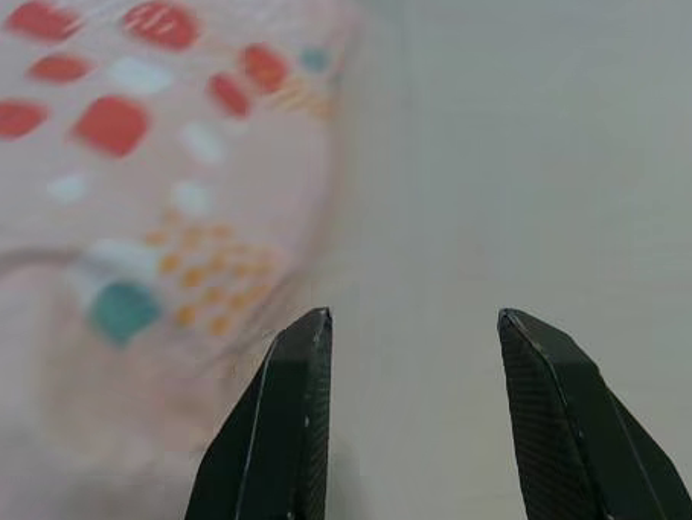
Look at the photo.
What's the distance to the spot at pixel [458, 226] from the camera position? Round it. It's 29 centimetres away.
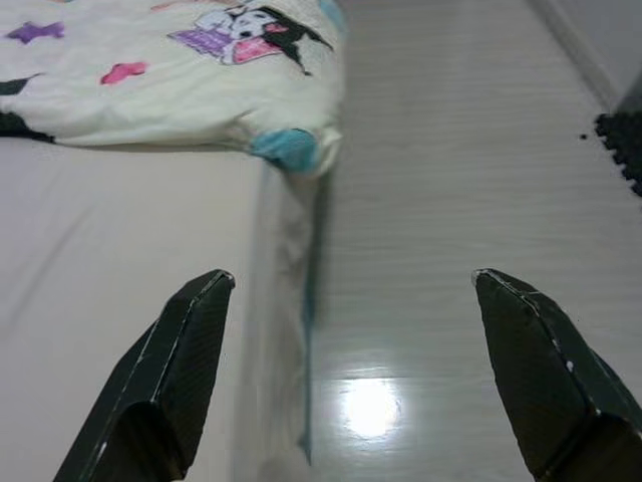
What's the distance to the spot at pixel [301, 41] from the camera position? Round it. It's 68 centimetres away.
